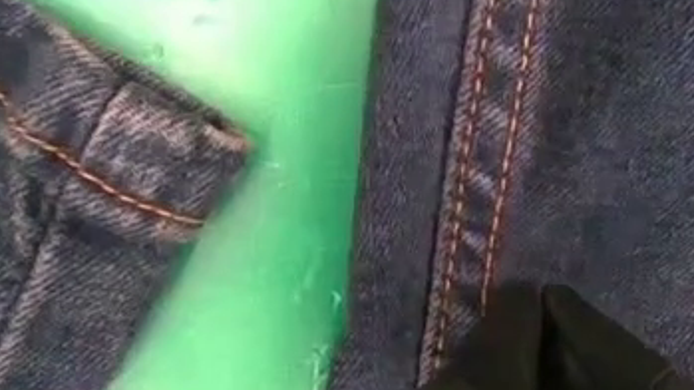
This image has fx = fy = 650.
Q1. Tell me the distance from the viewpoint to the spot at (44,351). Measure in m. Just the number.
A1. 0.110

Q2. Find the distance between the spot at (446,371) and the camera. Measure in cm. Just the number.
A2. 7.2

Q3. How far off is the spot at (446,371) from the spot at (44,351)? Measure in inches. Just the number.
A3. 2.7

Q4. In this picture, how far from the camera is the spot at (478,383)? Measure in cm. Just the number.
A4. 6.8

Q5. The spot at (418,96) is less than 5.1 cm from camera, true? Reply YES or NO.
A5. NO

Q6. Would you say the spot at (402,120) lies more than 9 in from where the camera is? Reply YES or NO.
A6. NO

